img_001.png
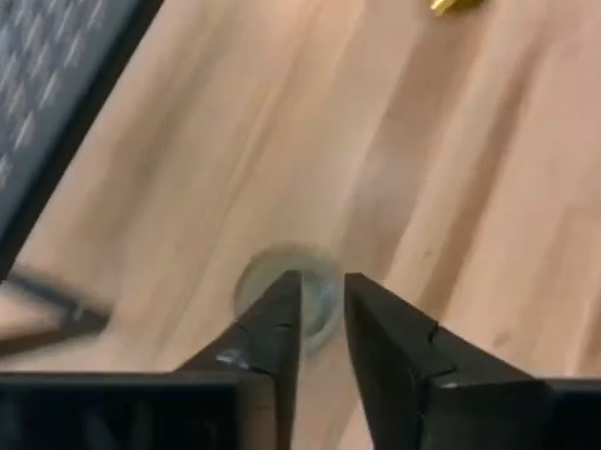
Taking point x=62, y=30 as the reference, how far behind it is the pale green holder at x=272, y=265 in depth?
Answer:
0.124 meters
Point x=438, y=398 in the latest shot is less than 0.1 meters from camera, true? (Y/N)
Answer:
Y
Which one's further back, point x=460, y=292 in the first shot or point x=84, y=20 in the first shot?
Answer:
point x=460, y=292 in the first shot
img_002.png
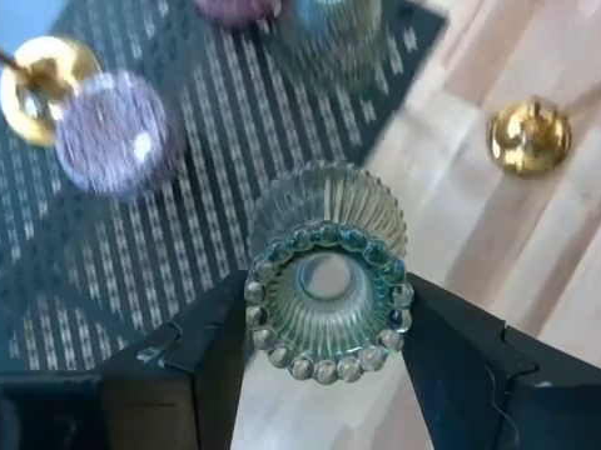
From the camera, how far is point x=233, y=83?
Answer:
0.241 meters
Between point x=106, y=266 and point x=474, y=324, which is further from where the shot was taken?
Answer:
point x=106, y=266
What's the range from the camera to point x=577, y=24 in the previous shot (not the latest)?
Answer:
0.322 meters
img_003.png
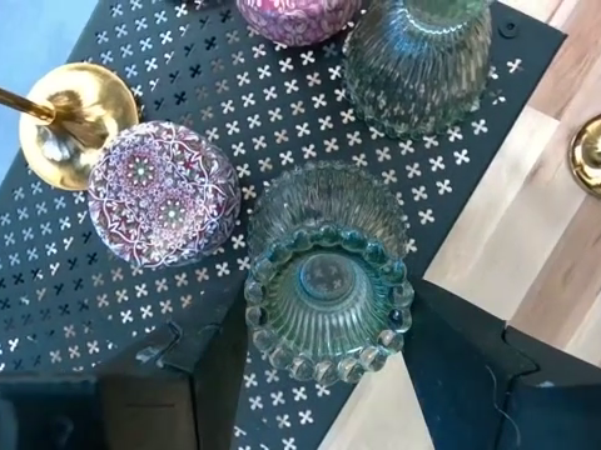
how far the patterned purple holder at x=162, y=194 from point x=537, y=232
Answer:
0.282 meters
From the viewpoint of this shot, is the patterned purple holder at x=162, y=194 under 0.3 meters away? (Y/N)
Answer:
Y
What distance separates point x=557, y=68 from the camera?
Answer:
0.315 meters
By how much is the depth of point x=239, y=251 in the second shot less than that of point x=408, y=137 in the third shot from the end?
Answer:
0.061 meters
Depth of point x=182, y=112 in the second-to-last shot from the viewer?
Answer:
0.242 meters
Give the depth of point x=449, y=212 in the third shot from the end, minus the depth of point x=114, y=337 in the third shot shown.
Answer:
0.077 meters
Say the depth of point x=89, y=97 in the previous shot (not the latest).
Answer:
0.201 meters
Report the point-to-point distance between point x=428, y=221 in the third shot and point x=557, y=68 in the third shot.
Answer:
0.222 meters
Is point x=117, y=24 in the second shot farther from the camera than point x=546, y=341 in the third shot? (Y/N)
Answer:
N
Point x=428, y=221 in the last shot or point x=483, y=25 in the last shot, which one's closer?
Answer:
point x=483, y=25 in the last shot
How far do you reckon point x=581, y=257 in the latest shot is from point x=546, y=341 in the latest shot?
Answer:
0.069 meters
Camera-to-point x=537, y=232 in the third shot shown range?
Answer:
0.314 meters
